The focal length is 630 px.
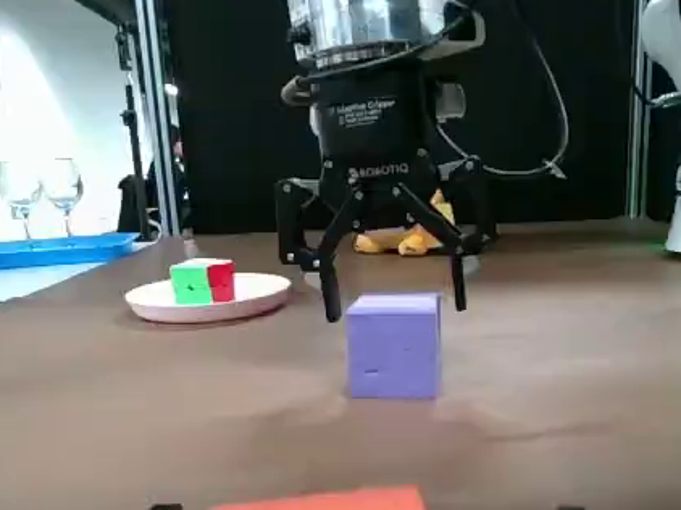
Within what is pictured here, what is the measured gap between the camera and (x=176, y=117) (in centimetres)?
154.5

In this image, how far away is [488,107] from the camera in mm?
1528

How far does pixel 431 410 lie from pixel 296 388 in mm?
108

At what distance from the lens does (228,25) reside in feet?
4.95

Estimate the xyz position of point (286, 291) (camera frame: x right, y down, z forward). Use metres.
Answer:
(-0.060, 0.043, 0.725)

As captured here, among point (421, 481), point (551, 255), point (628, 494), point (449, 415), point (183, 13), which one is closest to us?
point (628, 494)

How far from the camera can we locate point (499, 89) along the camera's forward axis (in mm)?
1520

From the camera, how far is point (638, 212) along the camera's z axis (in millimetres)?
1540

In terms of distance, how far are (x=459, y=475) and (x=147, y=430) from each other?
200mm

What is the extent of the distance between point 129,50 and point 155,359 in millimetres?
1322

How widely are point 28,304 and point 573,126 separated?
1.25 metres

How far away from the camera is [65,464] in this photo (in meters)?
0.35

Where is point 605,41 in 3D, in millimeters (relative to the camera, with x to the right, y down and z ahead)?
(642, -517, 1499)

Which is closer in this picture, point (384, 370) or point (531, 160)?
point (384, 370)

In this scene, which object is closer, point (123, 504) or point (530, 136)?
point (123, 504)

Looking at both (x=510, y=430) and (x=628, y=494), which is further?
(x=510, y=430)

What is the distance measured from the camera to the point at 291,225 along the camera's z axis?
0.47 m

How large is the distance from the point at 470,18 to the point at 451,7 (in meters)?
0.03

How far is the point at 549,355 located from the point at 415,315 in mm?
151

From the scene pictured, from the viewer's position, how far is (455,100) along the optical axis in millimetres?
452

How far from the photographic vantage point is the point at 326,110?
1.367 feet

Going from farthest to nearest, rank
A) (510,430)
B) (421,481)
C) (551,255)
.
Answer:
(551,255)
(510,430)
(421,481)

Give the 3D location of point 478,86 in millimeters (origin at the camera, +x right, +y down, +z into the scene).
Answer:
(334, -404, 1521)
